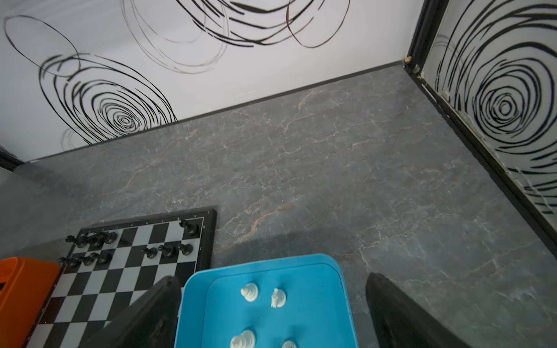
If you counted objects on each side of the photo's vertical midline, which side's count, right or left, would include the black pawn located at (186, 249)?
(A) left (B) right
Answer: A
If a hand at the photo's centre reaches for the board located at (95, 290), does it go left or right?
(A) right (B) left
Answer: B
